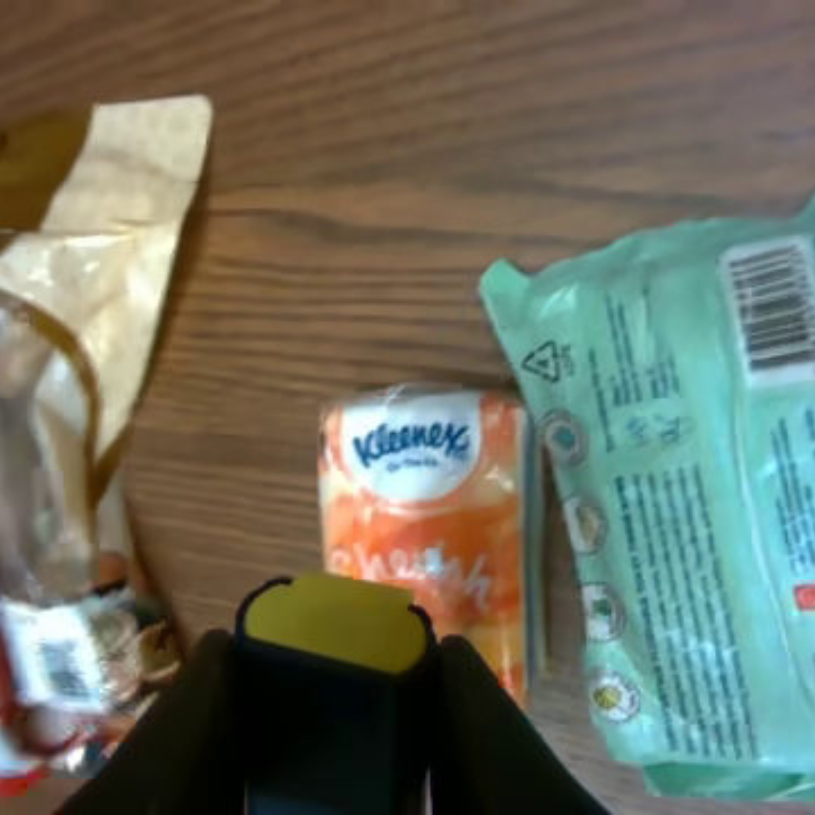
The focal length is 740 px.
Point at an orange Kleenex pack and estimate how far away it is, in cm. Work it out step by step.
Position in the image: (419, 526)
Edges: (324, 557), (525, 539)
Size in pixels = sqrt((525 - 324)^2 + (557 - 539)^2) = 202 px
True size: about 5.0 cm
Distance = focal length * true size / size in pixels = 740 * 5.0 / 202 = 18.3 cm
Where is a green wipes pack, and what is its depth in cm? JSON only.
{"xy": [741, 499], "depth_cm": 15.1}
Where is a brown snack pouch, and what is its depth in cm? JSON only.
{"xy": [1, 388], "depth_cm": 21.3}
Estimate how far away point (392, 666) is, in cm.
8.1
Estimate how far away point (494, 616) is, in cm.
16.9
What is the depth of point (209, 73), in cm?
21.6
